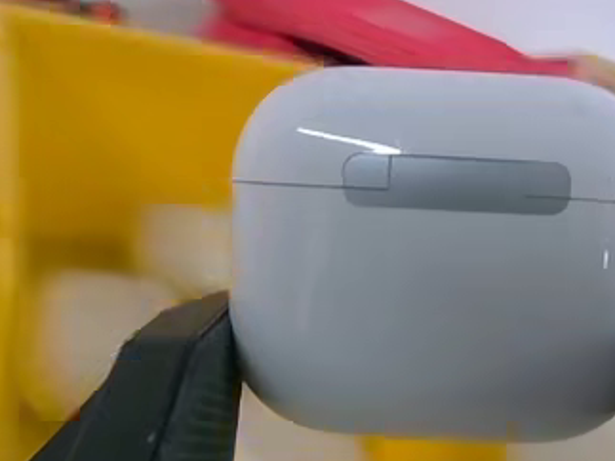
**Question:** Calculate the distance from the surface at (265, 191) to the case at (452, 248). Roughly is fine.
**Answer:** 1 inch

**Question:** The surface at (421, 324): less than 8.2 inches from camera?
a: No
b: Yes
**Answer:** b

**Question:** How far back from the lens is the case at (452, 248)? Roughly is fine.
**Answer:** 3 inches

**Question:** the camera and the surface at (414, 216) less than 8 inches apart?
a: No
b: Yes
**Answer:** b

